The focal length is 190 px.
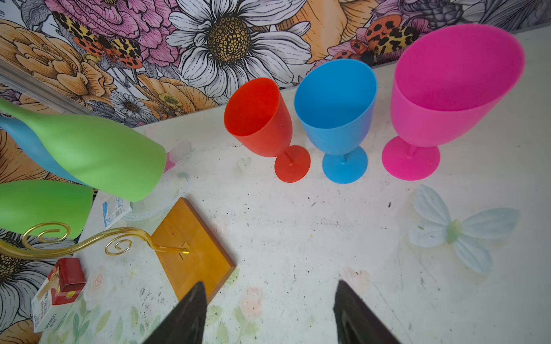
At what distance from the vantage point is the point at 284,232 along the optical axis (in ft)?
1.136

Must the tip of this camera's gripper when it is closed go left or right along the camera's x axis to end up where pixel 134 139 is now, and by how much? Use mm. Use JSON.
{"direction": "left", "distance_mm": 162}

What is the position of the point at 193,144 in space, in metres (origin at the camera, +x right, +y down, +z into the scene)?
(-0.211, -0.089, 0.530)

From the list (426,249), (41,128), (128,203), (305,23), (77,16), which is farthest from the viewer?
(128,203)

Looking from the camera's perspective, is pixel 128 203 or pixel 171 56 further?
pixel 128 203

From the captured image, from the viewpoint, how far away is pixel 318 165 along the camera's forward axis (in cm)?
36.0

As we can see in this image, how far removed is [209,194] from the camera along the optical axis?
1.475ft

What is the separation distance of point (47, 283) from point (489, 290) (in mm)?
922

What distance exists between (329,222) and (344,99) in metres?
0.179

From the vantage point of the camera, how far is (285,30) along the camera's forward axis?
36.2 cm

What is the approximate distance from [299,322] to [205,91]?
541 mm

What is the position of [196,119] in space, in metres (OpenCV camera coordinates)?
(-0.216, -0.164, 0.563)

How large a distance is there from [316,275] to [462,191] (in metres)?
0.231

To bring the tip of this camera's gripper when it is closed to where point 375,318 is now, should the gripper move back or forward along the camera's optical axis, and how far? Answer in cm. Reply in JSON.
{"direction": "back", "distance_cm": 2.6}

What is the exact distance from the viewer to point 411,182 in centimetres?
29.0

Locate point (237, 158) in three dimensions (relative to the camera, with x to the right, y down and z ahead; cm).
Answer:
(-7.7, -4.7, 44.9)

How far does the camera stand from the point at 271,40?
38.2 cm

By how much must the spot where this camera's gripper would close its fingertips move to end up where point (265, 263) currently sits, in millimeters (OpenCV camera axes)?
(-9, 88, 248)

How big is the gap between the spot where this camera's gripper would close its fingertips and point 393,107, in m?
0.201

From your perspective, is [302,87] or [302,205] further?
[302,205]

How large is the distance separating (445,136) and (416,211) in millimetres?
134

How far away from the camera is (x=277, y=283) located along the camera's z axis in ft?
1.064

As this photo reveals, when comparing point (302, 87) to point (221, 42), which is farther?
point (221, 42)

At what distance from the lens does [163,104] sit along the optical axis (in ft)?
1.978

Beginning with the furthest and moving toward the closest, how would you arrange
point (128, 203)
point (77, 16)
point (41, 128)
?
point (128, 203), point (77, 16), point (41, 128)

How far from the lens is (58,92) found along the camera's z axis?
2.013 ft

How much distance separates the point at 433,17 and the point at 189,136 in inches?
22.23
